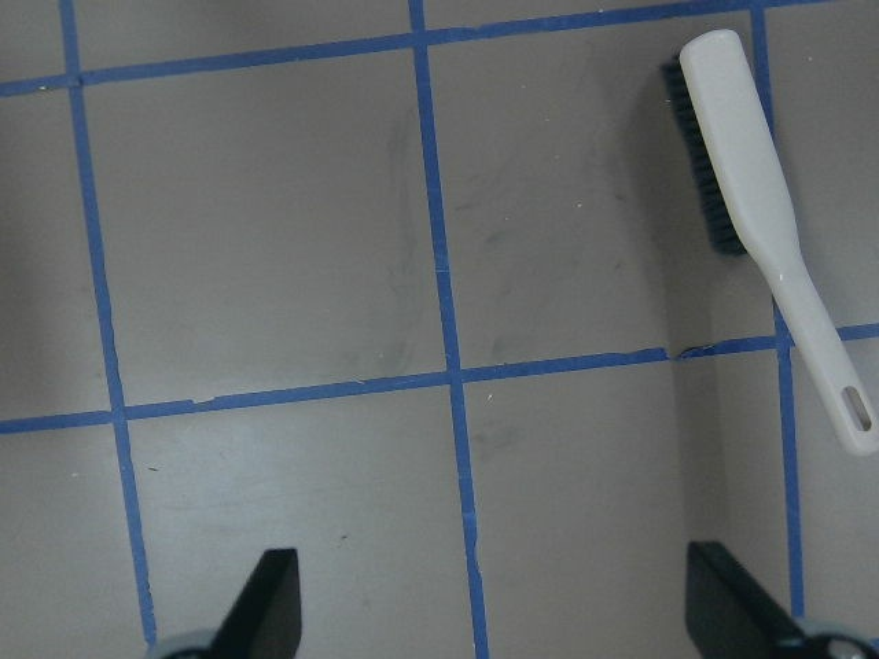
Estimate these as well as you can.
The lateral move that lines the hand up with the brush handle @ (828, 363) is 22.2 centimetres to the right.
The vertical component of the brush handle @ (828, 363)'s offset from the gripper axis, in the wrist image, is 1.7 centimetres up.
Counting only the direction the gripper points, the brush handle @ (828, 363) is ahead of the jaw tips by 22.7 centimetres.
